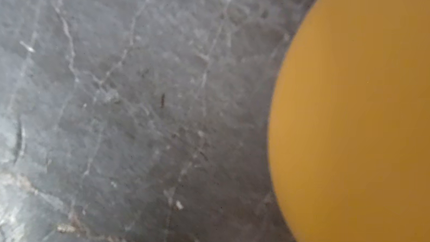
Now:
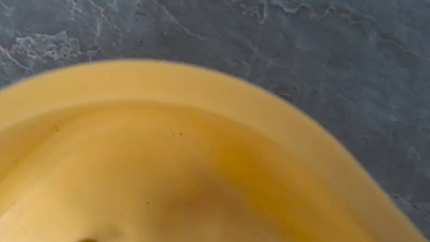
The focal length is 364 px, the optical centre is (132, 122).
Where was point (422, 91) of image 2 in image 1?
out of view
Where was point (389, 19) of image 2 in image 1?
out of view
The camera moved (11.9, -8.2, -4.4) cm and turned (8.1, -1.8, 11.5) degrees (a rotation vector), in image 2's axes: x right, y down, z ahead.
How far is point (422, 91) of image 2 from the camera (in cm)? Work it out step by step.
Same point in image 1: out of view, so can't triangulate
Depth by eye ≈ 12.7 cm
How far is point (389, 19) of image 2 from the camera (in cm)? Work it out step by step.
Same point in image 1: out of view, so can't triangulate
Depth by eye ≈ 12.4 cm
